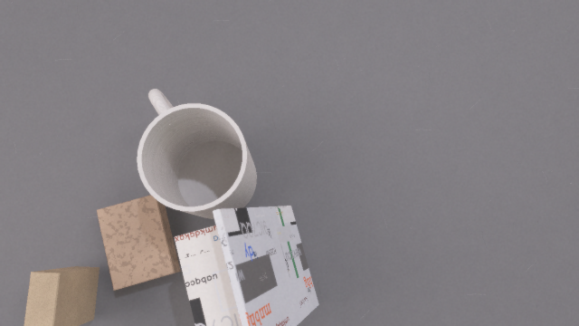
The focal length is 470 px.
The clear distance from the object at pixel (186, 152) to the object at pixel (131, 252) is 14 mm.
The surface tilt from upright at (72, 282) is 0°.
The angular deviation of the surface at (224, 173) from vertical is 90°.
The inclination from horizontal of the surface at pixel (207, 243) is 0°.
